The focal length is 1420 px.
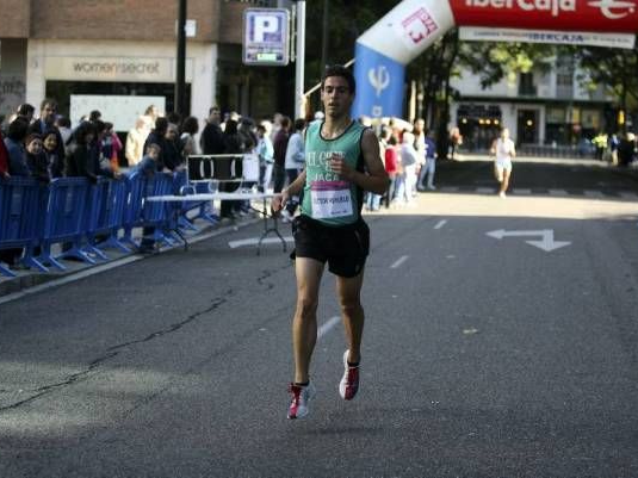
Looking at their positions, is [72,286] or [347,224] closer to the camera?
[347,224]

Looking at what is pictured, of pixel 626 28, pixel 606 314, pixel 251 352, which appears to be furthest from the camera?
pixel 626 28

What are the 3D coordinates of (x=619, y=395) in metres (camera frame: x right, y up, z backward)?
(1.74, -0.90, -8.22)

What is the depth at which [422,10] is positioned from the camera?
32872 mm

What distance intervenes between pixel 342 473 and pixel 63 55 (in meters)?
41.1

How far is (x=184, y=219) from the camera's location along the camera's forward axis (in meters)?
22.0

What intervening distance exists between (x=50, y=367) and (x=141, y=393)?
1172 millimetres

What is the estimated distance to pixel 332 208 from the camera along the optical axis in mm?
7371

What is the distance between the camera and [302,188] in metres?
7.84

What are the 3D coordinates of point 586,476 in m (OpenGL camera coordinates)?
(1.15, -1.03, -6.15)

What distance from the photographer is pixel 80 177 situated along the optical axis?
52.2 ft

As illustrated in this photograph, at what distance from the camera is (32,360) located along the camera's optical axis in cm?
925

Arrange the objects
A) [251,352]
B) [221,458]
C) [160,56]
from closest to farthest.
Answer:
[221,458], [251,352], [160,56]

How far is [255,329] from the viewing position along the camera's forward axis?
10.9m

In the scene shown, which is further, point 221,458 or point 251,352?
point 251,352

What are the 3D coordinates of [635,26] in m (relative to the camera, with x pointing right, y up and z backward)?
(7.32, 4.92, -32.96)

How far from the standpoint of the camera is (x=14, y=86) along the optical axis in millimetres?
47231

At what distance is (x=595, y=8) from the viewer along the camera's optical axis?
32742 millimetres

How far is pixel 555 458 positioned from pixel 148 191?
1260cm

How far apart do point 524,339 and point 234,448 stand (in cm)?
437

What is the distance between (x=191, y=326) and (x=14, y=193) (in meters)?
3.60

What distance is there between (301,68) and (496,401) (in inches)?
996
